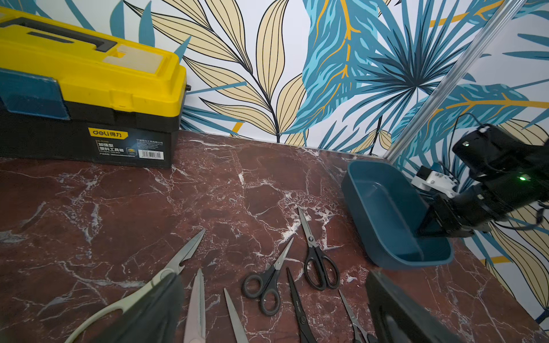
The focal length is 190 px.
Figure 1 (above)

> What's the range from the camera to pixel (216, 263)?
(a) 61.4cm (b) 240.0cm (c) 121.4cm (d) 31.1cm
d
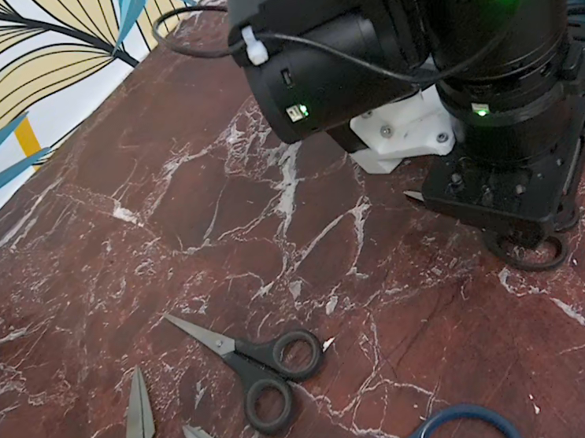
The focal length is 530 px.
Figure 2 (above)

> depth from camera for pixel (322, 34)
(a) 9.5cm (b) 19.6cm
b
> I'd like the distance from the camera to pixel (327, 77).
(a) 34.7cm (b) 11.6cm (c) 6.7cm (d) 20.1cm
d
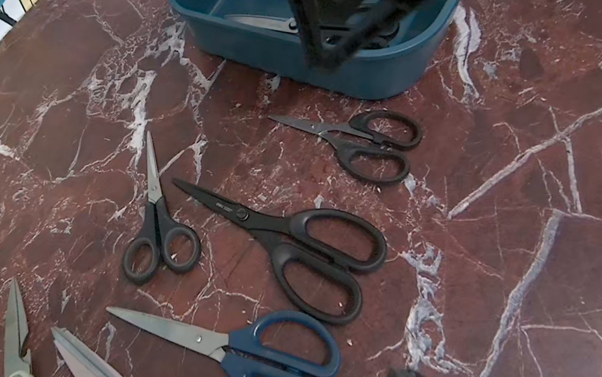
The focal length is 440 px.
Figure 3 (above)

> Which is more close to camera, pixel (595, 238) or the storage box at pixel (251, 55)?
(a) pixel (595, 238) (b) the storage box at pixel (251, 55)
a
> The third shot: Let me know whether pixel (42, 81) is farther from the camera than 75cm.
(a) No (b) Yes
a
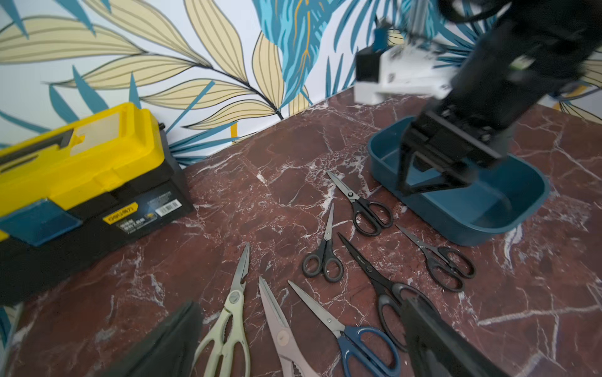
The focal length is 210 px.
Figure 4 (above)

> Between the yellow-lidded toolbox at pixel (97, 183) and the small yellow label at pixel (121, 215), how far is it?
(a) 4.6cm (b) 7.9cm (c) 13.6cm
b
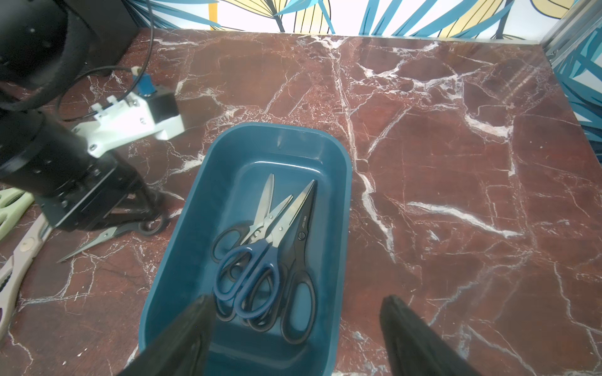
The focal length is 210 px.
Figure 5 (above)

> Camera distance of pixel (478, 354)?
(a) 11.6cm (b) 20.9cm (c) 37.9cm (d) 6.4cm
b
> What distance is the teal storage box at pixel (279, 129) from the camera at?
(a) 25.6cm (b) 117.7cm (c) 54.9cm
a
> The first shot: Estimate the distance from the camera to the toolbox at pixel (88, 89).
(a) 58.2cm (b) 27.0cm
b
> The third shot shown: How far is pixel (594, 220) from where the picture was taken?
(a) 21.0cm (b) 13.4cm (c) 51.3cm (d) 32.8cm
d
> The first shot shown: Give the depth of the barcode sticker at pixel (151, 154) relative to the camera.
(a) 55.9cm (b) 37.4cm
b
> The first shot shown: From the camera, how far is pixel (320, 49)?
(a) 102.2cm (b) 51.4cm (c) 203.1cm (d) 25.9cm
b
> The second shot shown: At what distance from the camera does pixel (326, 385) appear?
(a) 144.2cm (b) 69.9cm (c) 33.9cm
c
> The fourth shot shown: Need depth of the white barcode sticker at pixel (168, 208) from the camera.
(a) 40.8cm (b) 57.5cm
a
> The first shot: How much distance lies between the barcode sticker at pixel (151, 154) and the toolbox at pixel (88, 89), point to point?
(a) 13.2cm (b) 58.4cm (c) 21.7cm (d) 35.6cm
a
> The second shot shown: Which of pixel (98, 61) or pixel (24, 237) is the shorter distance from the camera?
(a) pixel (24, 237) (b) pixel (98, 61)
a
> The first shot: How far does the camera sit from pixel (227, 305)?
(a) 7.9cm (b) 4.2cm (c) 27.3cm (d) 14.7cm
c
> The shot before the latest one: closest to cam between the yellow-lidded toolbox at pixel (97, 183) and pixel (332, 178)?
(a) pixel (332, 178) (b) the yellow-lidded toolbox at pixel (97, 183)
b
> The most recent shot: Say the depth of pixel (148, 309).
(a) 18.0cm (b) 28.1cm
a
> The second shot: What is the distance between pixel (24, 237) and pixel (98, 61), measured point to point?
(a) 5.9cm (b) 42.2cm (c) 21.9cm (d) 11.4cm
c
